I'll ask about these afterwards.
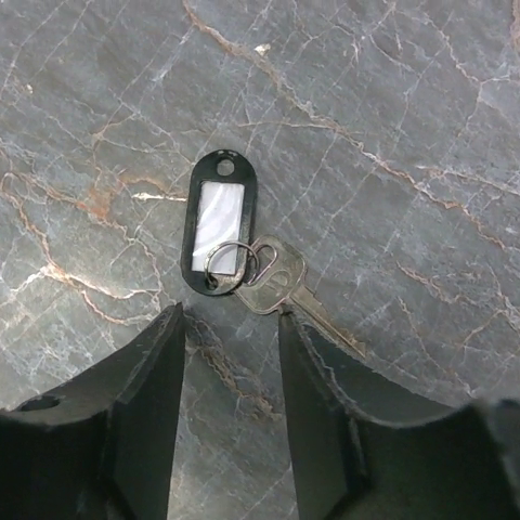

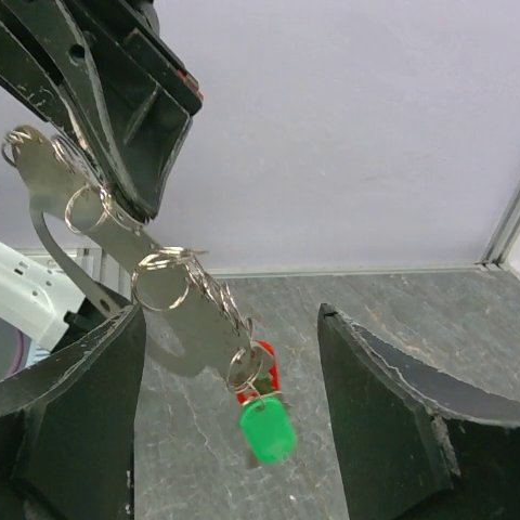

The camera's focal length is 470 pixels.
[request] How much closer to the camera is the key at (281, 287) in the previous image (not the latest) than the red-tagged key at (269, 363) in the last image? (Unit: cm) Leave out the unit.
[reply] 3.8
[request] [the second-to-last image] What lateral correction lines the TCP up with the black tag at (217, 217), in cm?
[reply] 0.5 to the left
